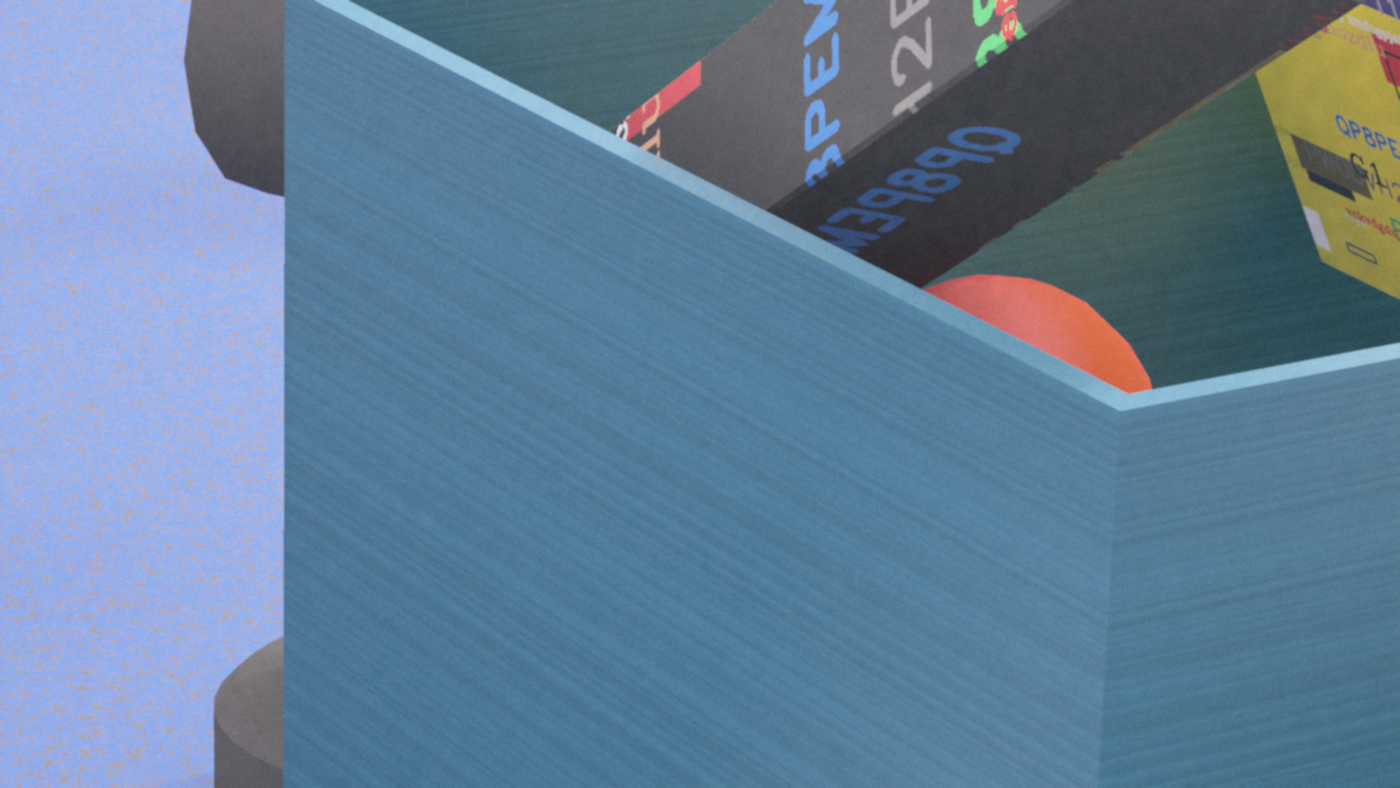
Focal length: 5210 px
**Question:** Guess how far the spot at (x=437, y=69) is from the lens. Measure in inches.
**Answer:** 35.9 inches

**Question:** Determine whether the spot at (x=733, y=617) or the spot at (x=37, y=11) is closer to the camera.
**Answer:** the spot at (x=733, y=617)

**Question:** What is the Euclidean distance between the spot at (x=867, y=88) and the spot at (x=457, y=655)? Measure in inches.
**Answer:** 5.6 inches

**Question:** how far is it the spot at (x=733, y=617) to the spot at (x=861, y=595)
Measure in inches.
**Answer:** 1.6 inches

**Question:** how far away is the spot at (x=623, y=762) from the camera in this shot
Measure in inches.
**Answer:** 35.1 inches

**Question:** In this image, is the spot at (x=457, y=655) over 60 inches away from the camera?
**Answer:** no

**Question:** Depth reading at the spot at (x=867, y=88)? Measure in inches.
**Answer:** 34.1 inches

